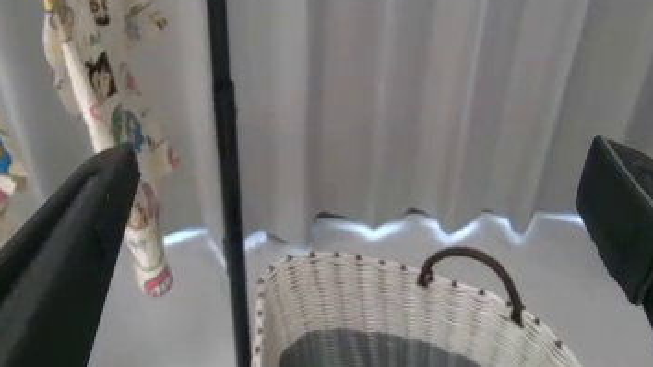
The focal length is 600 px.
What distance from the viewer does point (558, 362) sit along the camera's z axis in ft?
2.37

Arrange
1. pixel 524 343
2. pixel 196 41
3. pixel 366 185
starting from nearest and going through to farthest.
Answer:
pixel 524 343, pixel 196 41, pixel 366 185

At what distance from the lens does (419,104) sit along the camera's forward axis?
1.39 meters

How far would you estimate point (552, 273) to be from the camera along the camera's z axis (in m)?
1.49

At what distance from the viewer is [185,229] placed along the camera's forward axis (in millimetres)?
1519

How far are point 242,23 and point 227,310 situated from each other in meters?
0.63

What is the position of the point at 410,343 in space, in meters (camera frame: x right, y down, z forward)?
(0.126, 0.241, 0.906)

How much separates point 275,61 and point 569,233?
36.27 inches

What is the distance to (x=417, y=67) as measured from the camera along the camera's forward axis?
1.34 meters

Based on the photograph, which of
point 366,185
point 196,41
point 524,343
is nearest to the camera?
point 524,343

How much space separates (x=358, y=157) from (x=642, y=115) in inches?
28.02

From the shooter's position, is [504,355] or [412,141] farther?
[412,141]

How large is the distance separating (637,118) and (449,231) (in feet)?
1.77

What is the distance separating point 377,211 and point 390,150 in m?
0.18

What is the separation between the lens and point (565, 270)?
1.49 m

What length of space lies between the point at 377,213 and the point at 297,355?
0.67 m

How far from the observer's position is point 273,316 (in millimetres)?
832

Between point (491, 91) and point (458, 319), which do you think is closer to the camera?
point (458, 319)

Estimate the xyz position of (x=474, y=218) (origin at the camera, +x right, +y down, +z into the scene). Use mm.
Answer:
(394, 92, 1598)

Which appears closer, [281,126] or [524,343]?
[524,343]

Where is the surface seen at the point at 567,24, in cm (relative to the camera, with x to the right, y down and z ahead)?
(53.0, -35.1, 131.2)

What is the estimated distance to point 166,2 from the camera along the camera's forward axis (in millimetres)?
1168

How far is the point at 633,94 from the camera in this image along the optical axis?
4.732 feet
